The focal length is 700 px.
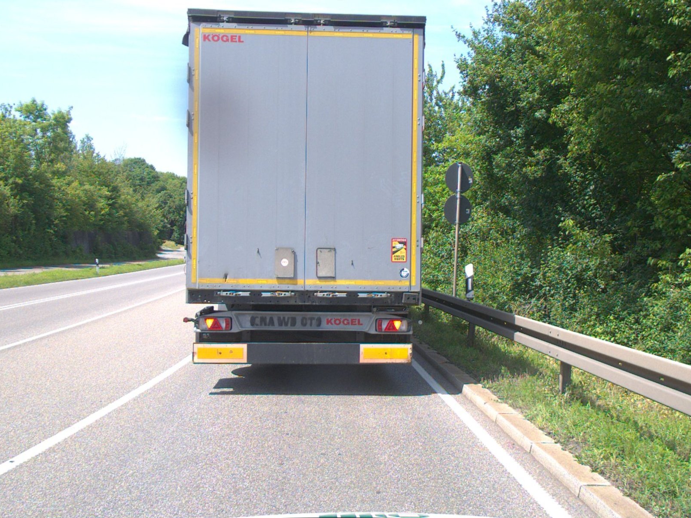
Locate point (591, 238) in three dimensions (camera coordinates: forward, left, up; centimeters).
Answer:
(1329, -467, 36)

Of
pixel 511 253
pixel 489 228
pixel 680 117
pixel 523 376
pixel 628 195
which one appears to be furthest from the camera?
pixel 489 228

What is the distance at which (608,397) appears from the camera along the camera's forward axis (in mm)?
7472

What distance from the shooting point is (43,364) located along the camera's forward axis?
930 cm

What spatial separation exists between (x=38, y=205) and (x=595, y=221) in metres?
49.9

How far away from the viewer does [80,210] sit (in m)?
67.4

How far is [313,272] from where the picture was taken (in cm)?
776

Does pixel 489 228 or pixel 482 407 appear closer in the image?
pixel 482 407

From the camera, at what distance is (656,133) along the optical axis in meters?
11.4

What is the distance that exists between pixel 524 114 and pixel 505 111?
40 cm

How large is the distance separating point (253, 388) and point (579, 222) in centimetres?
870

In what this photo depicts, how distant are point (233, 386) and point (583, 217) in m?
8.86

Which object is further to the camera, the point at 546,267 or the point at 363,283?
the point at 546,267

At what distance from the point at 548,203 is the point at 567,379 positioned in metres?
8.65

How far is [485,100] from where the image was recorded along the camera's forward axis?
14.8 metres

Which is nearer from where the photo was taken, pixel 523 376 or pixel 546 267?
pixel 523 376

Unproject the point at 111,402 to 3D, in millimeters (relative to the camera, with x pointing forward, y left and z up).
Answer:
(7052, 2376, -1391)

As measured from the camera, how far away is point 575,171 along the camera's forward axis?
43.5 ft

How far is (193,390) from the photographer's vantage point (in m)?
7.70

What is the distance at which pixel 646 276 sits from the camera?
40.2 feet

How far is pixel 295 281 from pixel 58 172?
6434cm

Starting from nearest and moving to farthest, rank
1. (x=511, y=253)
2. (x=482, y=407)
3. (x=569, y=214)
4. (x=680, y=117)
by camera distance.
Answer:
(x=482, y=407) → (x=680, y=117) → (x=569, y=214) → (x=511, y=253)

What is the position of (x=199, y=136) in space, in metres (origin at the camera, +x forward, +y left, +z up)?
(7.36, 1.54, 1.24)
